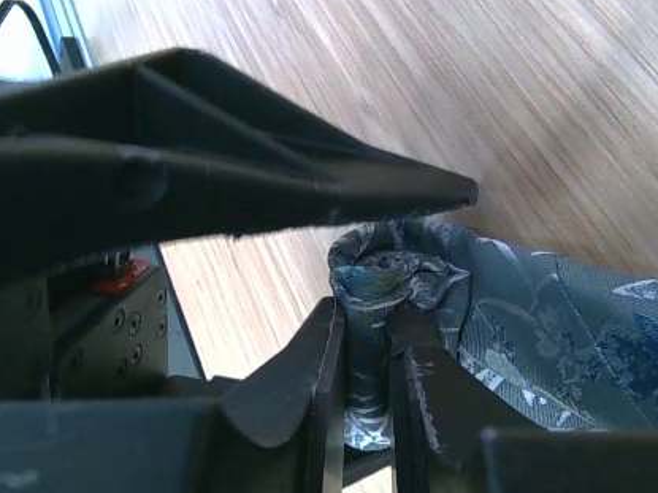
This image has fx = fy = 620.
What is the range offset of point (x=173, y=2) behind point (x=560, y=341)? Give it in metres. Return JSON.
Answer:
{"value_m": 0.190}
What's the camera depth reading for point (x=59, y=327)? Give it in metres. Return JSON.
Answer:
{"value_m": 0.144}
As seen in the photo, which lies farther from the camera: point (x=206, y=325) or point (x=91, y=72)? Return JSON.
Answer:
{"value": "point (x=206, y=325)"}
Quick check: how far is point (x=528, y=249) from point (x=59, y=327)? Give it in metres. Return JSON.
Answer:
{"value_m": 0.107}
Is the gap between the camera and point (x=528, y=249) smaller than 0.068 metres? Return JSON.
Answer:
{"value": false}
